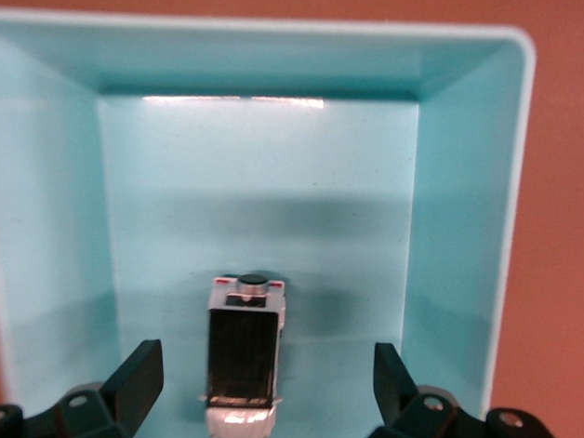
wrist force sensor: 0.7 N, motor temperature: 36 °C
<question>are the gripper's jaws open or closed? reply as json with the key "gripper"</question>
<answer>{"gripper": "open"}</answer>
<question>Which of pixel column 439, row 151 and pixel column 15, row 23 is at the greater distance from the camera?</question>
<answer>pixel column 439, row 151</answer>
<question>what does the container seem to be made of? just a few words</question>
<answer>smooth, shiny plastic</answer>
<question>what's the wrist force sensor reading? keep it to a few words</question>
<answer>0.7 N</answer>
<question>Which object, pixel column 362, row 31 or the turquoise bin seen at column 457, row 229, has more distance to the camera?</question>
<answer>turquoise bin seen at column 457, row 229</answer>
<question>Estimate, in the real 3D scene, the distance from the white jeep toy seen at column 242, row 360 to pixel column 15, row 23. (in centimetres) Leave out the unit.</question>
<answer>20.0</answer>
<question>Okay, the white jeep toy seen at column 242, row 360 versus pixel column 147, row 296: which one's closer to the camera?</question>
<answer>white jeep toy seen at column 242, row 360</answer>
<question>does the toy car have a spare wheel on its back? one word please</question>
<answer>yes</answer>
